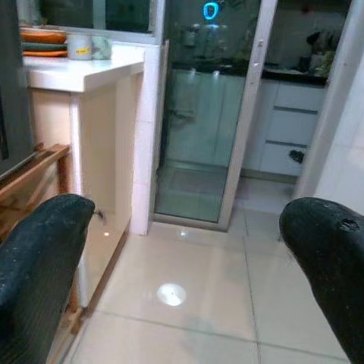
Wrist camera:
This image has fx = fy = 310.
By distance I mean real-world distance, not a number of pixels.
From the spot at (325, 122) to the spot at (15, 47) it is 108 cm.
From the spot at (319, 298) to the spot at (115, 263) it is 118 cm.
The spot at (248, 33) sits 115 cm from the camera.
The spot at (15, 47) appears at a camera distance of 48 cm.
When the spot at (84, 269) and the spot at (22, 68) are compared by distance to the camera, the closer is the spot at (22, 68).
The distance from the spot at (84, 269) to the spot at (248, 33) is 100 cm.
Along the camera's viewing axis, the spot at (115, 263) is 119 cm out.
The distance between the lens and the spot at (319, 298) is 9 cm.
